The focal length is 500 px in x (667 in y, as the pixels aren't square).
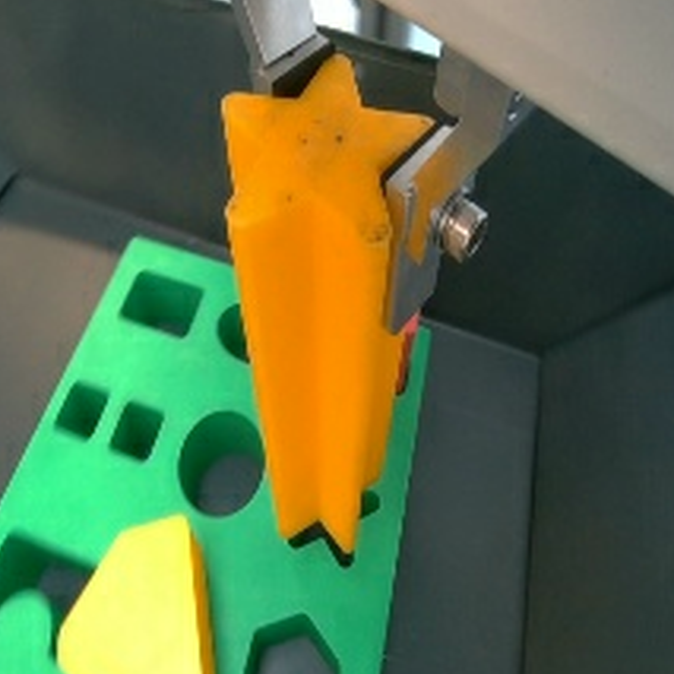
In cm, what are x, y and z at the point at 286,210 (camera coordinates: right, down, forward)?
(-1.3, -2.4, 12.4)

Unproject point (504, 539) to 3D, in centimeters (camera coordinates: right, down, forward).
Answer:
(11.4, 10.4, 33.7)

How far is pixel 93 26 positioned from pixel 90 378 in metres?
0.205

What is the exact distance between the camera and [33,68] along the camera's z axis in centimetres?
40.1

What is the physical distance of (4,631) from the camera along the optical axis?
0.254 m

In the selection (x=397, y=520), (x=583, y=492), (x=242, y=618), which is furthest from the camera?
(x=583, y=492)

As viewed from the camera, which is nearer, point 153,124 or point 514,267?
point 514,267

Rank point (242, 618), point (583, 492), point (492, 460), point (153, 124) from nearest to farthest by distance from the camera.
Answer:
point (242, 618), point (583, 492), point (492, 460), point (153, 124)

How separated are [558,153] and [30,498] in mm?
364

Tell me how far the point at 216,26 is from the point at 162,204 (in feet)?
0.449

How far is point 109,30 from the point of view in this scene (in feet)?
1.204

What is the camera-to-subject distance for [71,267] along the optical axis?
0.419 m

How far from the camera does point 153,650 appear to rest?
20.9cm

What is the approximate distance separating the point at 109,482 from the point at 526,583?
0.884ft

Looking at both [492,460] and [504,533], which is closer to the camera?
[504,533]

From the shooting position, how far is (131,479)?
29.2 cm

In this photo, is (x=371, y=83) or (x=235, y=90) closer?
(x=371, y=83)

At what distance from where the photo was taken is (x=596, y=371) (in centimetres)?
35.5

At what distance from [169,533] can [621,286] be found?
32.0 cm

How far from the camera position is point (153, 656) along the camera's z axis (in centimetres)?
20.8

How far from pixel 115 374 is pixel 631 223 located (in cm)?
34.9

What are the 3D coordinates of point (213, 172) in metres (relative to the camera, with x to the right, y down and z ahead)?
(-0.101, -0.102, 0.404)

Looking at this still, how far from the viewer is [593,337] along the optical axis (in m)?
0.370
